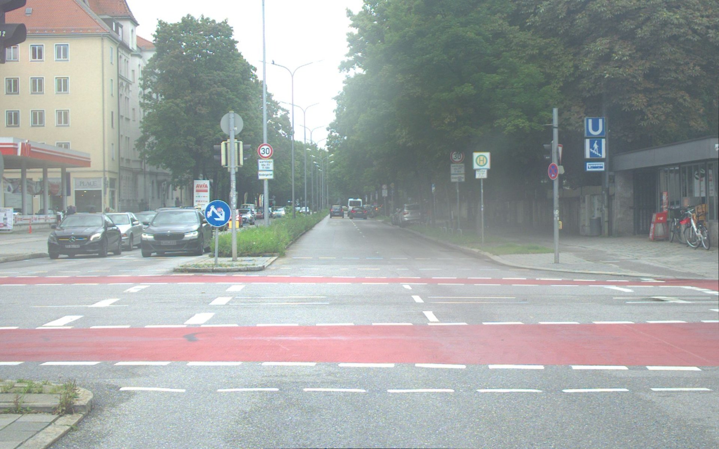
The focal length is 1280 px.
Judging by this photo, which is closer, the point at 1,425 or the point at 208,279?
the point at 1,425

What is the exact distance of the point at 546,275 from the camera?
27248 mm

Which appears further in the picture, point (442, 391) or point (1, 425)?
point (442, 391)

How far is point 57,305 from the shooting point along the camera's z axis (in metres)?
19.5

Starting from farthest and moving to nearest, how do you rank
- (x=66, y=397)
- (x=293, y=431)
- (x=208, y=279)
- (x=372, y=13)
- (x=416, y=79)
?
1. (x=372, y=13)
2. (x=416, y=79)
3. (x=208, y=279)
4. (x=66, y=397)
5. (x=293, y=431)

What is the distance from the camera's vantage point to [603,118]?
4697 centimetres

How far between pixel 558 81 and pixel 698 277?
2373cm

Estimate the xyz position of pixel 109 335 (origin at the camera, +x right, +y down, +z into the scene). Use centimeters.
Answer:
(-288, 133, 1494)

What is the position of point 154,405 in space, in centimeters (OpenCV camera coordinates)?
(-149, 136, 945)

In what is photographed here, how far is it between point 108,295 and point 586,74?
3307 centimetres

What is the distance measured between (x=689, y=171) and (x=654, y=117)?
545 cm

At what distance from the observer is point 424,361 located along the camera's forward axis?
1234 cm

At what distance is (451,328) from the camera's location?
1539cm

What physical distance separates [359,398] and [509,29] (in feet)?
135

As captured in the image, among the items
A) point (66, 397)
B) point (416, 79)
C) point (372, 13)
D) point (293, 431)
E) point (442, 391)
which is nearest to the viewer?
point (293, 431)

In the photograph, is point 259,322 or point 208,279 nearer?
point 259,322

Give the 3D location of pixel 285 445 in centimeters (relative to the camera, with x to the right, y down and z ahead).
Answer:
(-46, 142, 815)

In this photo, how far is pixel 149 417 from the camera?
9.11 meters

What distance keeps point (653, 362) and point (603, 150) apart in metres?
35.5

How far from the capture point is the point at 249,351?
13.3 metres

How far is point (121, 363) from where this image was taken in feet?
39.9

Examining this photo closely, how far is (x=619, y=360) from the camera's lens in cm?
1247

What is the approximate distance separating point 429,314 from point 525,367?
19.1 ft
